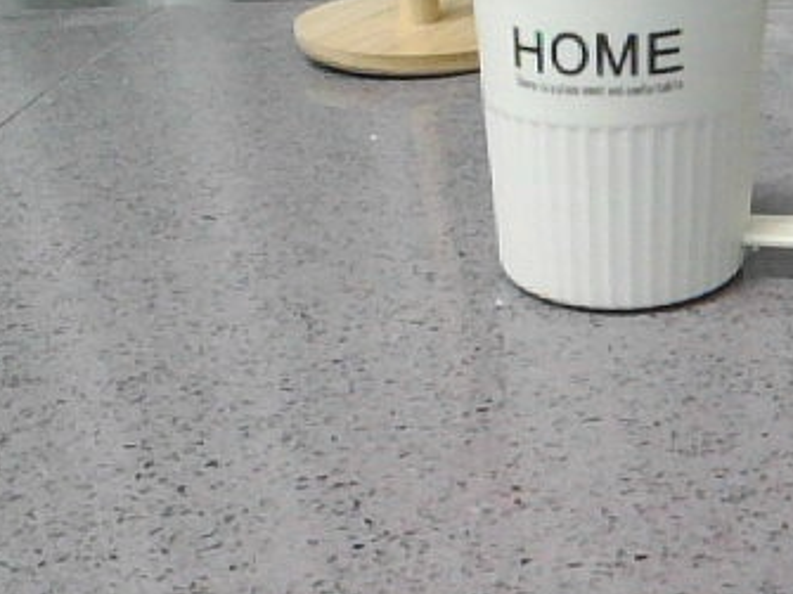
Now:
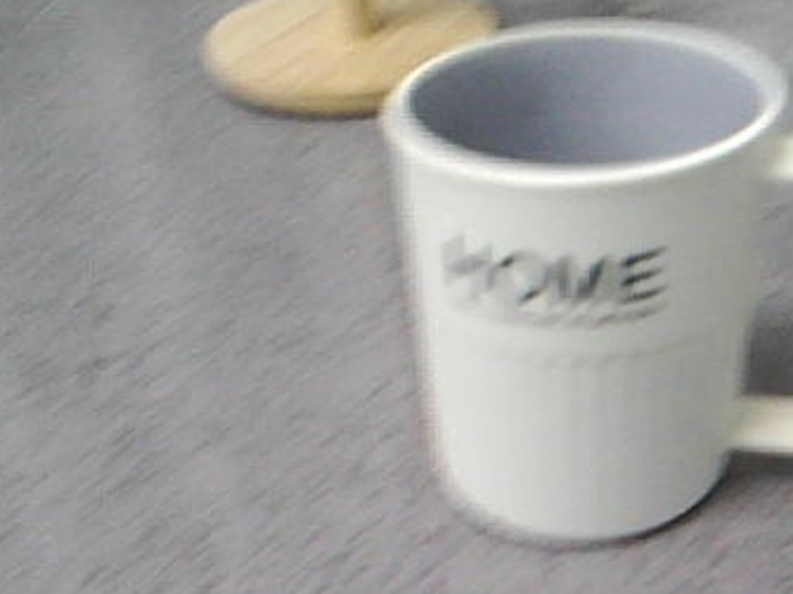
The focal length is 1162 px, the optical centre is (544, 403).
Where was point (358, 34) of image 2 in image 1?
[426, 19]
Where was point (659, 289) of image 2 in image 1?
[679, 66]
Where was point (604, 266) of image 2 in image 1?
[635, 41]
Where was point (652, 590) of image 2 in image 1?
[678, 338]
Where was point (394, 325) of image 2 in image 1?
[460, 195]
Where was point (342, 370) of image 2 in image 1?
[417, 220]
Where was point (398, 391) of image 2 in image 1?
[465, 232]
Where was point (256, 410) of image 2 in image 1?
[346, 242]
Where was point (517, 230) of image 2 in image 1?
[565, 10]
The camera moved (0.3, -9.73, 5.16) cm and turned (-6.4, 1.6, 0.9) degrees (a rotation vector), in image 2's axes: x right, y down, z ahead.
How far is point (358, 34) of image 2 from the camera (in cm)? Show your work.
Same point in image 1: (426, 19)
Lens distortion: small
With the camera's turn undone = (426, 19) rotated by (6.4, -1.6, -0.9) degrees = (380, -130)
Disparity in y = -130 − 34 = -164 px
Pixels from centre = -130 − 403 = -533 px
Depth = (focal length × move down − pixels from centre × move ahead) / disparity = (1162 × (-9.73) − (-533) × 5.16) / (-164) = (-11306.26 − (-2750.28)) / (-164) = -8555.98 / (-164) = 52.2 cm
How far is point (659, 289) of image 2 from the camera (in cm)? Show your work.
Same point in image 1: (679, 66)
Lens distortion: small
With the camera's turn undone = (679, 66) rotated by (6.4, -1.6, -0.9) degrees = (644, -81)
Disparity in y = -81 − 289 = -370 px
Pixels from centre = -81 − 403 = -484 px
Depth = (focal length × move down − pixels from centre × move ahead) / disparity = (1162 × (-9.73) − (-484) × 5.16) / (-370) = (-11306.26 − (-2497.44)) / (-370) = -8808.82 / (-370) = 23.8 cm
